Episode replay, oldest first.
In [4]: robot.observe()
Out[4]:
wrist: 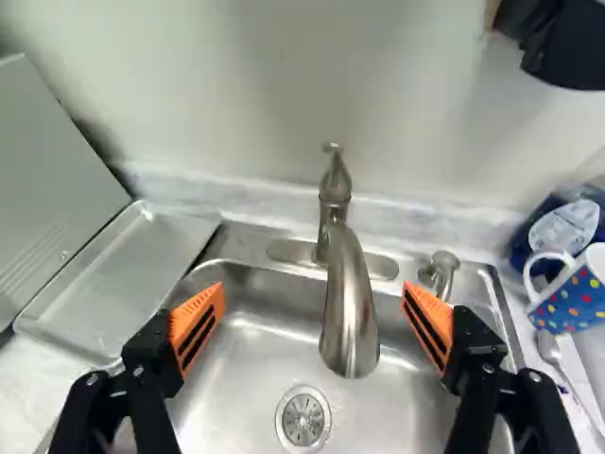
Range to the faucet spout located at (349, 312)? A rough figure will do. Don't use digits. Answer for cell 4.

eighteen centimetres

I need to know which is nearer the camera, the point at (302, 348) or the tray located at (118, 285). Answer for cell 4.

the tray located at (118, 285)

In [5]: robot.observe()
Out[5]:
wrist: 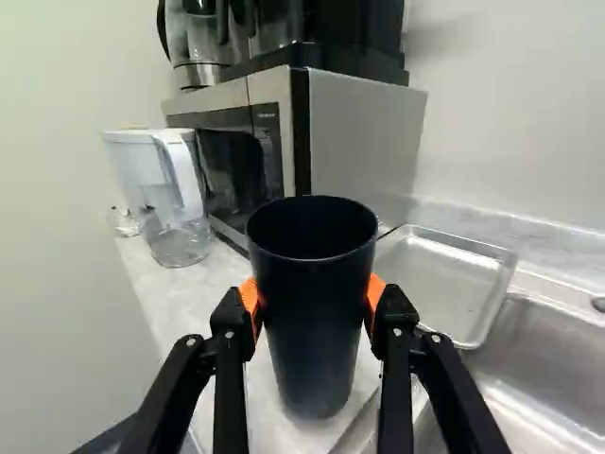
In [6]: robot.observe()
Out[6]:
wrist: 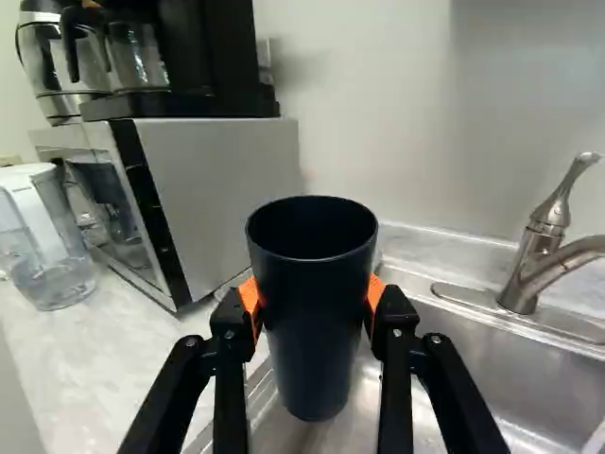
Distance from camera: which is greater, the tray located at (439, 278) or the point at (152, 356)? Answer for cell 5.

the point at (152, 356)

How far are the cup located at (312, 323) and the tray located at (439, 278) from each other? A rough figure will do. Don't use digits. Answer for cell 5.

thirty-nine centimetres

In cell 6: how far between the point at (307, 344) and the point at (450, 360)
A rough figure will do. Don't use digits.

seven centimetres

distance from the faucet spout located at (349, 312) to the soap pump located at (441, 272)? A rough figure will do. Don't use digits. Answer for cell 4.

twenty-seven centimetres

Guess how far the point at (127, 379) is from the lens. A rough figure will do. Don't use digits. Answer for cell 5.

ninety-four centimetres

